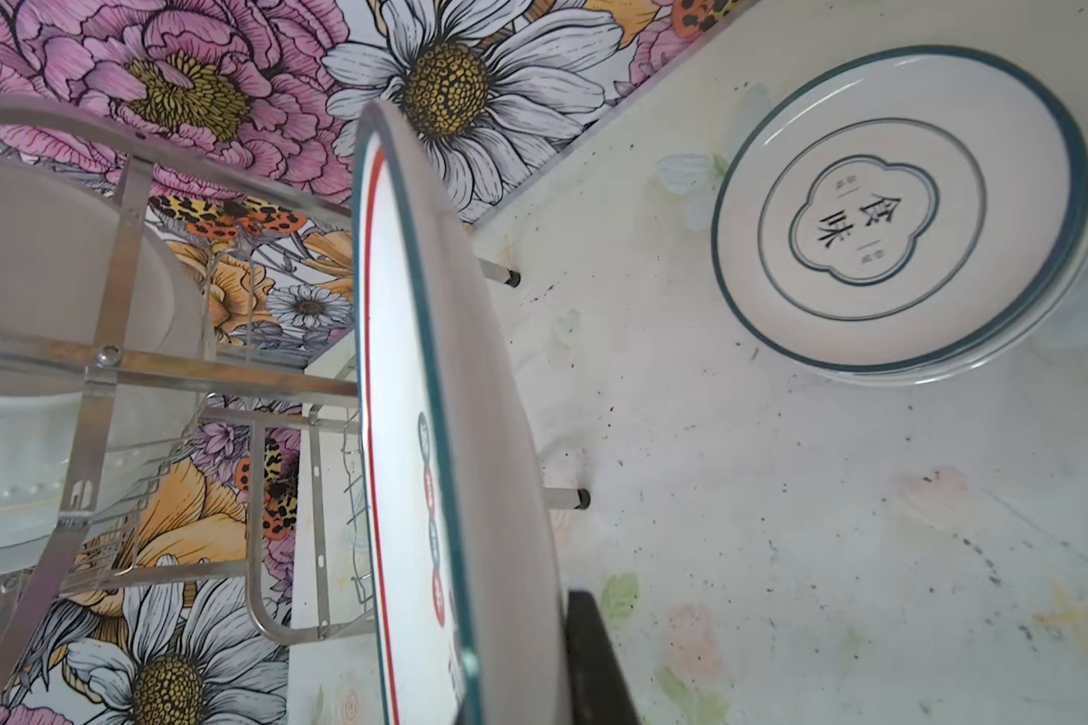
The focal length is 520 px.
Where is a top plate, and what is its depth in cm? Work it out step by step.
Position in the image: (901, 218)
Endpoints: (788, 99), (1010, 321)
Size in pixels = sqrt((1010 - 788)^2 + (321 - 99)^2) = 314 px
Actual size ≈ 17.8 cm
Distance = focal length * actual size / size in pixels = 520 * 17.8 / 314 = 29.5 cm
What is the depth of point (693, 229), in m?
0.421
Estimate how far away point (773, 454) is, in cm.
34.3
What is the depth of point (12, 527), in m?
0.247
